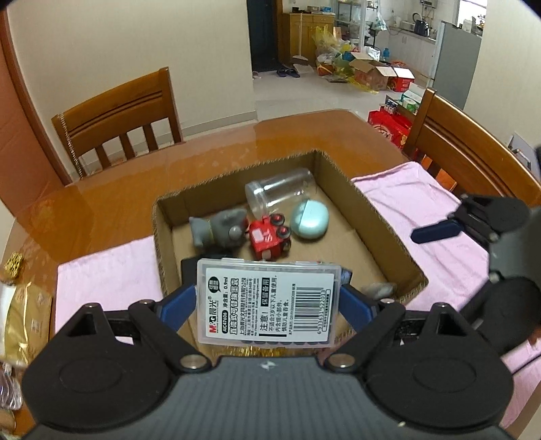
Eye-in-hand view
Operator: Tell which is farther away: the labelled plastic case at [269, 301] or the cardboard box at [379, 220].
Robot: That would be the cardboard box.
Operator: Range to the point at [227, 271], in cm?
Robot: 14.1 cm from the camera.
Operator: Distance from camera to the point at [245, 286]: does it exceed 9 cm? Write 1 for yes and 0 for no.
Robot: 1
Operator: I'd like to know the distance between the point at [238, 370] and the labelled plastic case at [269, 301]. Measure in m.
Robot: Straight line: 0.082 m.
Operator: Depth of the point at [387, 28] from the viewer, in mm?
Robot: The point at [387, 28] sits about 3017 mm away.
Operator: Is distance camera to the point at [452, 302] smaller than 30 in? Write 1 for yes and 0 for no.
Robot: 1
